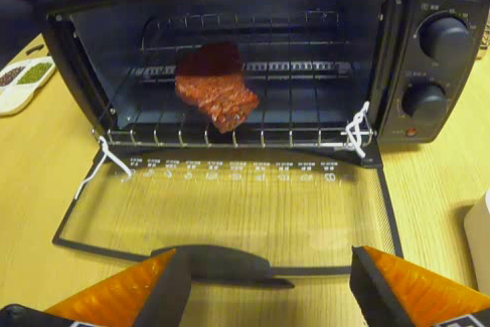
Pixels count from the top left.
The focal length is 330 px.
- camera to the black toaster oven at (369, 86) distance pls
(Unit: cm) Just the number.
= 24.7
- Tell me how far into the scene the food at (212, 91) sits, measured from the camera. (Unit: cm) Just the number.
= 25.3
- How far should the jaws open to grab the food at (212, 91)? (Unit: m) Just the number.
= 0.051
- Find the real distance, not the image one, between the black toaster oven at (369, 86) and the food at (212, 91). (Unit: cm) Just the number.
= 12.2
